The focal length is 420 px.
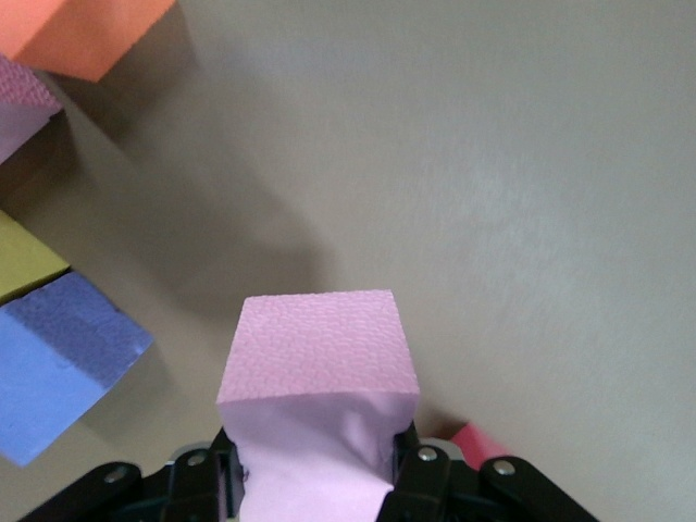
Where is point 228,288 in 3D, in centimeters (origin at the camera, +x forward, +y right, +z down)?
(24.0, -7.0, 1.5)

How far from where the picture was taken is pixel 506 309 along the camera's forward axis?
0.814 ft

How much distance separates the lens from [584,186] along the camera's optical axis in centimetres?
23.0

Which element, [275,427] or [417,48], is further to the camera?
[417,48]

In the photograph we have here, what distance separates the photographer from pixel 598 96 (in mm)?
217

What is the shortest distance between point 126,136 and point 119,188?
28 mm

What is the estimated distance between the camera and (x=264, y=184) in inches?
8.84

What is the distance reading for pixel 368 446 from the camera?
0.403 feet

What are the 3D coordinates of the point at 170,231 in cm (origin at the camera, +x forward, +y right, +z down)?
(23.1, -9.9, -1.7)

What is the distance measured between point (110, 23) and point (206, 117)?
0.054 meters

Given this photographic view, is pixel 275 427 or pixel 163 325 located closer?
pixel 275 427

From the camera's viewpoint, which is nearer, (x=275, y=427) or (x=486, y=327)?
(x=275, y=427)

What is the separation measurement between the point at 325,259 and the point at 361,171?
0.172ft

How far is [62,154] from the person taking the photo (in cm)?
21.9

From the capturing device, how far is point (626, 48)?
0.211m

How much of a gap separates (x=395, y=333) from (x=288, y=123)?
13.1cm

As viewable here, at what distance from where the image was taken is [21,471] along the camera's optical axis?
27.1 cm

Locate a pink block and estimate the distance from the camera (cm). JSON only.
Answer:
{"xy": [317, 360], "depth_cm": 12.5}
